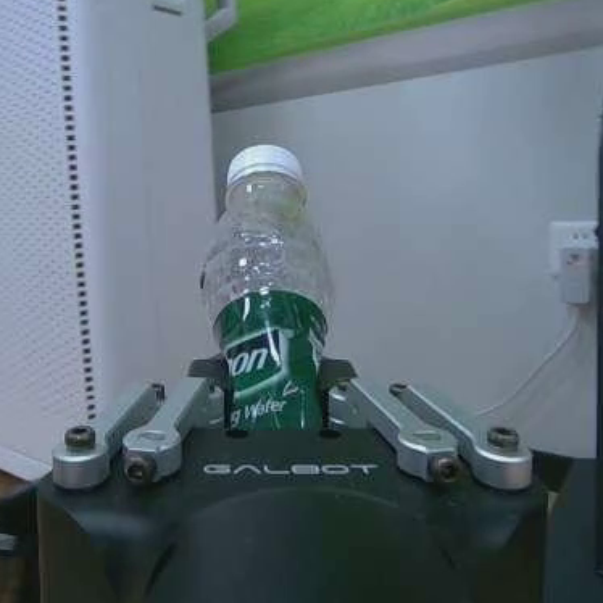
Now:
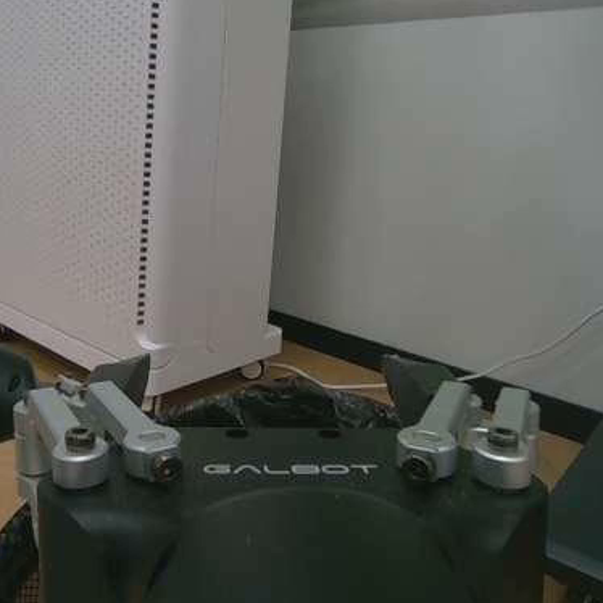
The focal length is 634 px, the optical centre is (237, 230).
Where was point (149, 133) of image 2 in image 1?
[77, 233]
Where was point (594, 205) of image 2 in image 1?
[527, 252]
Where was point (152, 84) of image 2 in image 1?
[74, 185]
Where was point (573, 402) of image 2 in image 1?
[541, 450]
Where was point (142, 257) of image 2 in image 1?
[86, 358]
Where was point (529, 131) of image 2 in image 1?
[455, 187]
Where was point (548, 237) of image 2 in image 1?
[490, 288]
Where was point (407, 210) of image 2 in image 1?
[352, 275]
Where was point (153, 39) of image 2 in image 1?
[71, 141]
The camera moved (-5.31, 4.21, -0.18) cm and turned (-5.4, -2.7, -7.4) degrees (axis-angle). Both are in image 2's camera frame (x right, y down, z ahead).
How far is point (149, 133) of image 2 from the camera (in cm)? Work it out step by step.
Match in image 1: (77, 233)
Lens distortion: small
With the camera's turn undone = (77, 233) rotated by (5.4, 2.7, 7.4) degrees = (112, 155)
Shift in x = 112 - 149 = -37 px
Pixels from centre = 112 - 237 = -125 px
Depth = (focal length * move right - pixels from centre * move ahead) / shift = (634 * (-5.31) - (-125) * (-0.18)) / (-37) = (-3366.54 - 22.5) / (-37) = -3389.04 / (-37) = 91.6 cm
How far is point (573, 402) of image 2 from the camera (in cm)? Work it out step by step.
Match in image 1: (541, 450)
Lens distortion: small
With the camera's turn undone = (541, 450) rotated by (5.4, 2.7, 7.4) degrees = (541, 428)
Shift in x = 541 - 573 = -32 px
Pixels from centre = 541 - 237 = 304 px
Depth = (focal length * move right - pixels from centre * move ahead) / shift = (634 * (-5.31) - 304 * (-0.18)) / (-32) = (-3366.54 - (-54.72)) / (-32) = -3311.82 / (-32) = 103.5 cm
